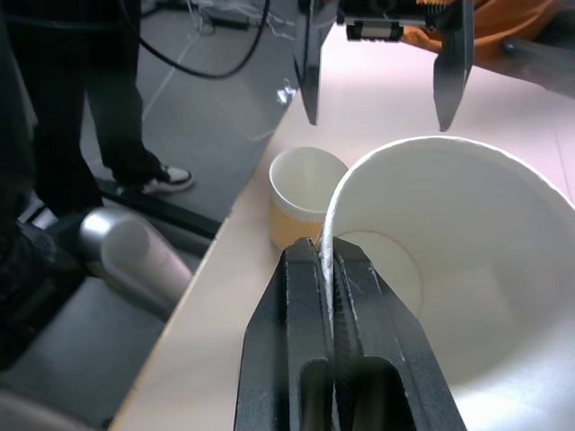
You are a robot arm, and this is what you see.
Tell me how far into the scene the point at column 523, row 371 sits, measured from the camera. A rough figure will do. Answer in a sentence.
The camera is 10 centimetres from the point at column 523, row 371.

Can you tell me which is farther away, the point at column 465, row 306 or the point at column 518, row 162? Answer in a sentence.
The point at column 465, row 306, it's more distant.

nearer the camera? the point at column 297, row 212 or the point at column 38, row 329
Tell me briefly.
The point at column 297, row 212, it seems.

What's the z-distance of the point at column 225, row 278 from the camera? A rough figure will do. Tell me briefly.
Around 33 centimetres.

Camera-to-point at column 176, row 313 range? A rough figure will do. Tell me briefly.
Looks like 30 centimetres.

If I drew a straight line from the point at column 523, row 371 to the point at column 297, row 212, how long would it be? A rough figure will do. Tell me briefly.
Estimated: 20 centimetres.

